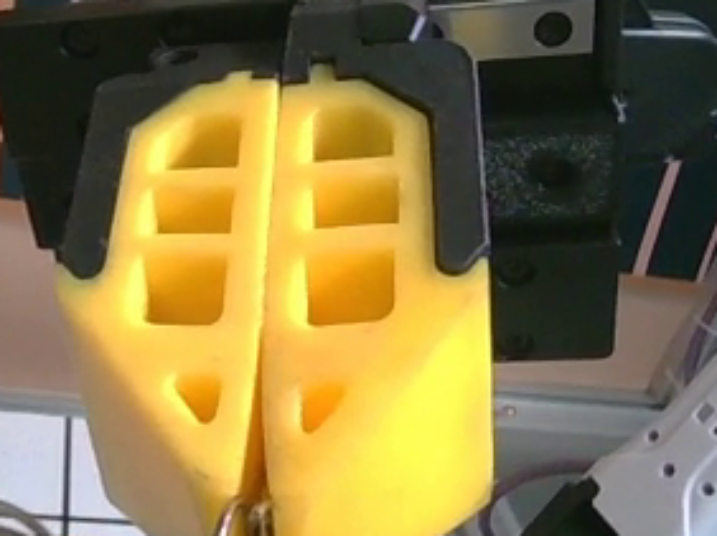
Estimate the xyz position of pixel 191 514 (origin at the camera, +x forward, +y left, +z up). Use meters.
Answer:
(0.106, 0.018, -0.026)

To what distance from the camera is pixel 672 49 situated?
0.25m

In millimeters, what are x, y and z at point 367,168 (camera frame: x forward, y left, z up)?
(124, -1, 12)

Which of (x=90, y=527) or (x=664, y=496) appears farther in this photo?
(x=90, y=527)

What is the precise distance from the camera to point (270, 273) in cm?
11.5

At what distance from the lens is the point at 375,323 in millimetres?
110

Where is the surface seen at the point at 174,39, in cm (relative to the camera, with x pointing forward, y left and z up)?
(15.5, 2.9, 3.6)

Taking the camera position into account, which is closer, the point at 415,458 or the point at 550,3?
the point at 415,458

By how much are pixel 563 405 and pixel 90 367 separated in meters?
0.75

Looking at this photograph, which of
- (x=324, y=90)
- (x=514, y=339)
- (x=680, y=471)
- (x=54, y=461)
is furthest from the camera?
(x=54, y=461)

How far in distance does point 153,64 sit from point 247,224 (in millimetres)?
48

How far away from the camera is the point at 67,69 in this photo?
0.16m

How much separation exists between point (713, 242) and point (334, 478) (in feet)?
2.55

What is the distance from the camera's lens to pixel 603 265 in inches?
6.89

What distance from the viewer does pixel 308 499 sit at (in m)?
0.10

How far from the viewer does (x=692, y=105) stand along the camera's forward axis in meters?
0.26

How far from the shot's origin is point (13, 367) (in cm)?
68.9

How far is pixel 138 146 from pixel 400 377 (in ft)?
0.16

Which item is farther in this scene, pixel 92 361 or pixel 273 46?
pixel 273 46

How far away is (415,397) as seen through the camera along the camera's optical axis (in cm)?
10.7

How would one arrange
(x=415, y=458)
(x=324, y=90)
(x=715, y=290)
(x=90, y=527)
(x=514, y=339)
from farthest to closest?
1. (x=715, y=290)
2. (x=90, y=527)
3. (x=514, y=339)
4. (x=324, y=90)
5. (x=415, y=458)

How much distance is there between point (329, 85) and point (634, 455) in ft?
1.29
